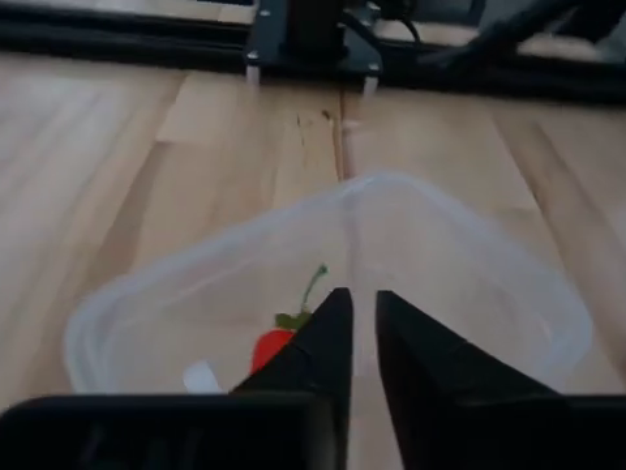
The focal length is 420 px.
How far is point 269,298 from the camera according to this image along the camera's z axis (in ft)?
0.729

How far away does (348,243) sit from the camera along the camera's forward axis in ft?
0.837

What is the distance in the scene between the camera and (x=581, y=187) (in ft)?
1.040

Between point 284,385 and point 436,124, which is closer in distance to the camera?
point 284,385

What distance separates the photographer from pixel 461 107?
0.391 metres

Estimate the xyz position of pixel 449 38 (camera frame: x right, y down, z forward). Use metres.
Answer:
(0.166, -0.238, 0.508)

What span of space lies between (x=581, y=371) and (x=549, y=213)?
4.88 inches

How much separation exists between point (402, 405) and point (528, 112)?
0.398m

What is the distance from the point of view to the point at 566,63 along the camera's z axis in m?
0.435

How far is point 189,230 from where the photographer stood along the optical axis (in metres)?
0.254

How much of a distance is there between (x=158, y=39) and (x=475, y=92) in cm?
31.5

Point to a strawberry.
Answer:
(274,346)

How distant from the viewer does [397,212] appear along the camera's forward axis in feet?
0.913

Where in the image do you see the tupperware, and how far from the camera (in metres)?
(477, 282), 0.241 metres

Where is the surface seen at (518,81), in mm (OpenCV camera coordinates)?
(203, -152, 411)

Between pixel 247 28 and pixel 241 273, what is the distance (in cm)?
30.5

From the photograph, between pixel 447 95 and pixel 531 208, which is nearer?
pixel 531 208

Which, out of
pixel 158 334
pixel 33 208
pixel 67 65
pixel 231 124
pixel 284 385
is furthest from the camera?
pixel 67 65

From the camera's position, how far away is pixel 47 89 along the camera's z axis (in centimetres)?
35.8
